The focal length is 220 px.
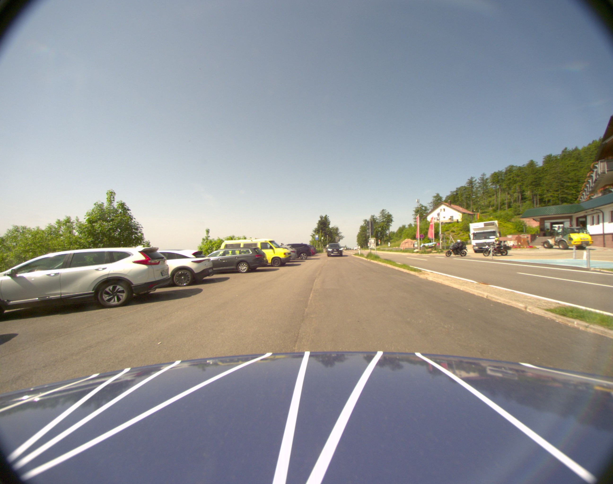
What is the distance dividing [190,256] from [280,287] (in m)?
4.05

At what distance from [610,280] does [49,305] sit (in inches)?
733

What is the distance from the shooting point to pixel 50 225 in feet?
38.4

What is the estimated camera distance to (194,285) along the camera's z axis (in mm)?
9557

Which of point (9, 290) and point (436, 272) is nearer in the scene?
point (9, 290)

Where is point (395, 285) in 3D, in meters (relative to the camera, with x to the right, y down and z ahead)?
(3.30, 1.54, 8.14)

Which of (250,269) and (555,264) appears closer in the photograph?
(250,269)

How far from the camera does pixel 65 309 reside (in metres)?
6.61

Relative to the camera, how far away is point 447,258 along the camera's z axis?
20.5 metres

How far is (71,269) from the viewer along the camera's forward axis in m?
5.66

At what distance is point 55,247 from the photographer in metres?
10.6

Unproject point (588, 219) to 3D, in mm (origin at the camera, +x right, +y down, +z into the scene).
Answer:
(34960, -3068, 26805)

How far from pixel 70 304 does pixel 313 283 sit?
716cm

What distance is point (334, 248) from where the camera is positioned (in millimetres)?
25199

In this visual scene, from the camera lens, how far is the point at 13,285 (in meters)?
5.20

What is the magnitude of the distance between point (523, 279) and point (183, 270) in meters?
13.7

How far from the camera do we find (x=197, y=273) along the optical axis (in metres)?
8.68

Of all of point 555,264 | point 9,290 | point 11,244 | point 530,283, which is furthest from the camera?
point 555,264

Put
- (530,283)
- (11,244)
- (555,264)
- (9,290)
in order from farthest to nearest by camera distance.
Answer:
1. (555,264)
2. (11,244)
3. (530,283)
4. (9,290)

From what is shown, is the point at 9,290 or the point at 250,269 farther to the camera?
the point at 250,269

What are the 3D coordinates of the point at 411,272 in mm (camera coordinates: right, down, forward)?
(4895, 1328, 10168)

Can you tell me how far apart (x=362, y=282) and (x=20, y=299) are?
983cm

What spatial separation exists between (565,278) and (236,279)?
47.5 feet
